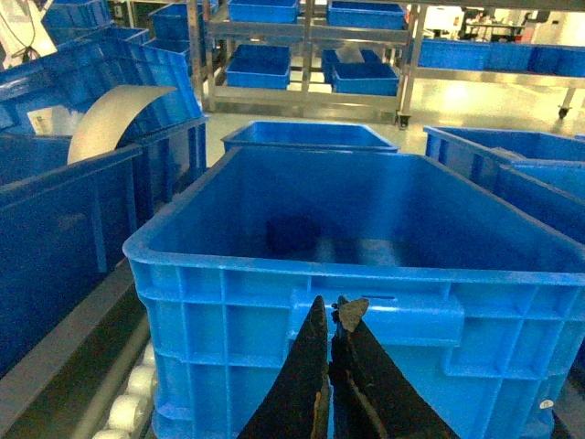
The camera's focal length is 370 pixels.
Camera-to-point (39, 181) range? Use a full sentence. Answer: Point (39, 181) appears at a camera distance of 362 mm.
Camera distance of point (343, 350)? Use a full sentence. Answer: Point (343, 350) appears at a camera distance of 83 mm.
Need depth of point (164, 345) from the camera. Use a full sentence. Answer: From where the picture was taken, point (164, 345) is about 248 mm away.
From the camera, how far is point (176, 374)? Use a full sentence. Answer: From the viewpoint of this photo, point (176, 374) is 257 mm away.
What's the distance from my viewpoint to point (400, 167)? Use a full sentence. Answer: The estimated depth of point (400, 167) from the camera is 612 mm.
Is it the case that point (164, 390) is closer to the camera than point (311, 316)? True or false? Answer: False.
